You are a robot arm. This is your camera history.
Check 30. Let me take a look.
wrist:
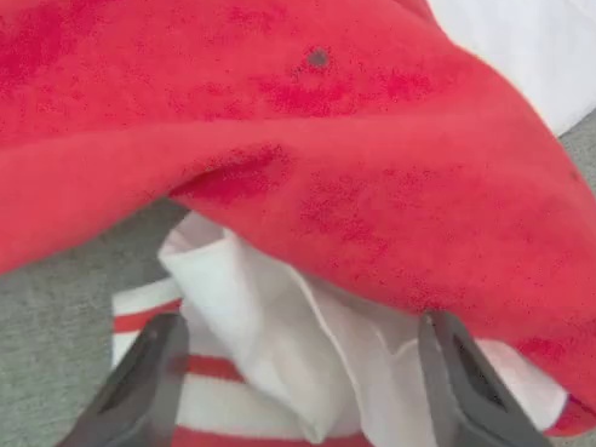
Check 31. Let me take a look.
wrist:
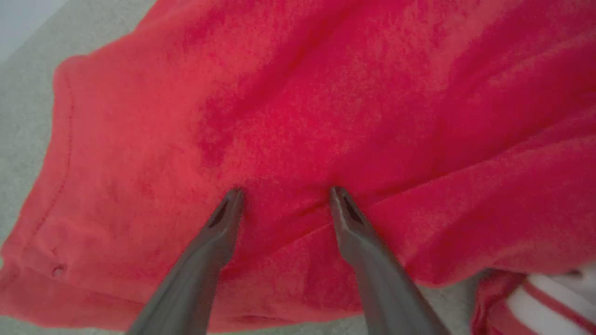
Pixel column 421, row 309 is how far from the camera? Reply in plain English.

I'd estimate 0.054 m.

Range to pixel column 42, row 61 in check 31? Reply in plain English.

Its depth is about 0.137 m.

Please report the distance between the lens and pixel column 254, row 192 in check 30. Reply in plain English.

0.112 m.

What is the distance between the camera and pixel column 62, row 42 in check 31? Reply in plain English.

0.138 m from the camera.

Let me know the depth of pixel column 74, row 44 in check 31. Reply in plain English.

It's about 0.134 m away.

